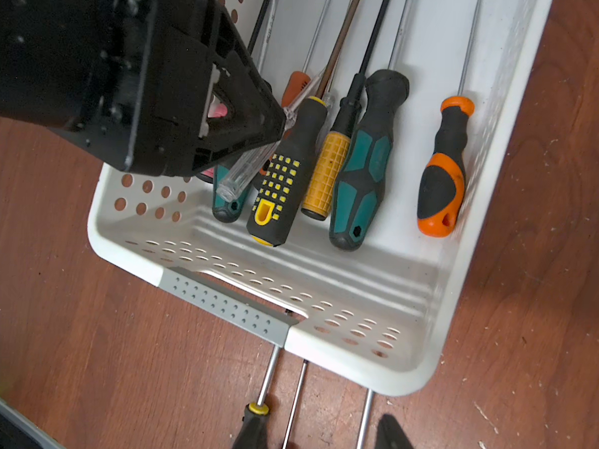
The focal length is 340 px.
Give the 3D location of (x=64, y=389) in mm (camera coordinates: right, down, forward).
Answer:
(-217, 145, 325)

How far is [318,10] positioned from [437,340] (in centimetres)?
24.3

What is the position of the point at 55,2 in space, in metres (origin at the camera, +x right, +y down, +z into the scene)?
(-0.074, -0.063, 0.112)

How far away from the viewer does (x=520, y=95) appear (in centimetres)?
13.2

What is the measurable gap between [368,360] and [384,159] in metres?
0.12

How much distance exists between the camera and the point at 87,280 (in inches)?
13.04

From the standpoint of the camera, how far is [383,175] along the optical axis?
210 millimetres

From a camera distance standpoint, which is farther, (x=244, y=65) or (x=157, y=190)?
(x=157, y=190)

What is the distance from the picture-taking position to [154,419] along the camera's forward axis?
0.28 meters

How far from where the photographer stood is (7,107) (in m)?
0.12

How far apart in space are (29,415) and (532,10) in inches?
19.07

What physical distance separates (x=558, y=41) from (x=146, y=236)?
29.0 centimetres

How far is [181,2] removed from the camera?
122 millimetres

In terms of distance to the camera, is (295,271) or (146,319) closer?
(295,271)

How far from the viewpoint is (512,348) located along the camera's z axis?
0.628 feet

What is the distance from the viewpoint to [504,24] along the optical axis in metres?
0.21

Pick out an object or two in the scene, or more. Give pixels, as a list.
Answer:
- clear-handled screwdriver (248, 164)

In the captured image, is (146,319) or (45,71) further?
(146,319)
